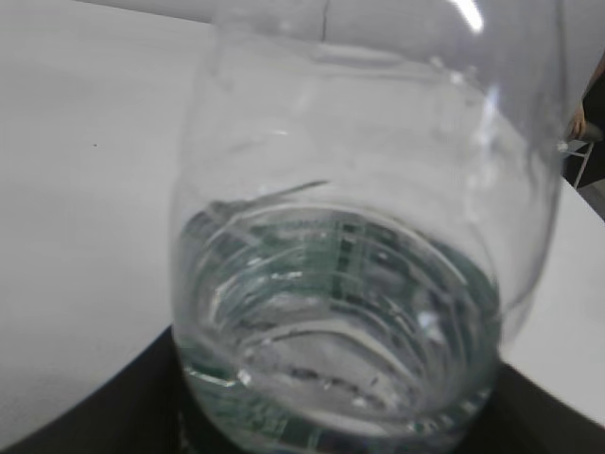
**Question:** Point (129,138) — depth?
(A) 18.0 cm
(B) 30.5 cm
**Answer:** B

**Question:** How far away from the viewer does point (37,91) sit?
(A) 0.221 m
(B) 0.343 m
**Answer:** B

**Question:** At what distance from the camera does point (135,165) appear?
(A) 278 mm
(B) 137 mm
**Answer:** A

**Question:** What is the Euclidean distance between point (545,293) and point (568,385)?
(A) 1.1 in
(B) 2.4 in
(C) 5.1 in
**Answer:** B

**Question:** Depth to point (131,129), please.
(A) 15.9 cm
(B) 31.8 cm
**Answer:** B

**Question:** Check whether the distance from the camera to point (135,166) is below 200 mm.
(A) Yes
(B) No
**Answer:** B

